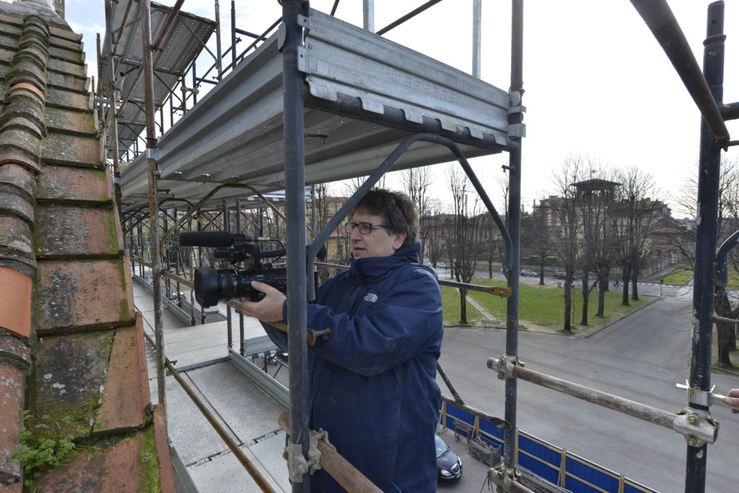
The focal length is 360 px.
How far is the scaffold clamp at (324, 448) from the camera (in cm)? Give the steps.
Edge pixels: (312, 429), (312, 473)
Real size: about 17.4 cm
Size in pixels = 473 - 429 = 44 px
Depth = focal length * real size / size in pixels = 360 * 17.4 / 44 = 142.4 cm
